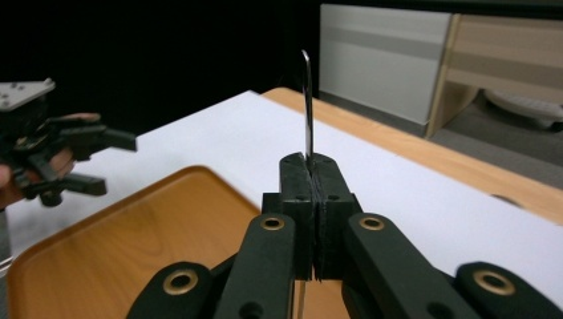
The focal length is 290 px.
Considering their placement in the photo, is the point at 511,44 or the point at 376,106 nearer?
the point at 511,44

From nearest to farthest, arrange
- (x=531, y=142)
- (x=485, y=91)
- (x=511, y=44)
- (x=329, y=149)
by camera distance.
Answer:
(x=329, y=149), (x=511, y=44), (x=531, y=142), (x=485, y=91)

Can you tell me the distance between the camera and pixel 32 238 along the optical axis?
0.376 metres

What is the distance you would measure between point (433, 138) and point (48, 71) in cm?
162.6

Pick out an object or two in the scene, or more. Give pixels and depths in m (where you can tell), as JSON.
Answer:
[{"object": "spoon handle", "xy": [308, 100]}, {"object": "tray", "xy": [132, 239], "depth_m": 0.361}]

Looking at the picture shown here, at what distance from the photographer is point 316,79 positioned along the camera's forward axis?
5.461ft

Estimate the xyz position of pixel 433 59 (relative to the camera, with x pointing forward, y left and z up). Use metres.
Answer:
(1.300, -0.693, 0.454)

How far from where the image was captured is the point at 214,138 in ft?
1.800

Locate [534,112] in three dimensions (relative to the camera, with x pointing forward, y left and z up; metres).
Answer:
(1.450, -1.285, 0.237)

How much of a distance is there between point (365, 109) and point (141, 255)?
1.596m

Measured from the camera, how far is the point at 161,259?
0.332 m

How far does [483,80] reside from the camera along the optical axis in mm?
1226

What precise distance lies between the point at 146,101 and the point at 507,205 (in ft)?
3.502

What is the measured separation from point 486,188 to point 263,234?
45.2 centimetres

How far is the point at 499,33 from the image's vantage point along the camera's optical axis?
3.617 feet

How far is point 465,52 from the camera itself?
122.2cm

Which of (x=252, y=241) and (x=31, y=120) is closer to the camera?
(x=252, y=241)

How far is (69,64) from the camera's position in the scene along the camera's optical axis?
84.4 centimetres
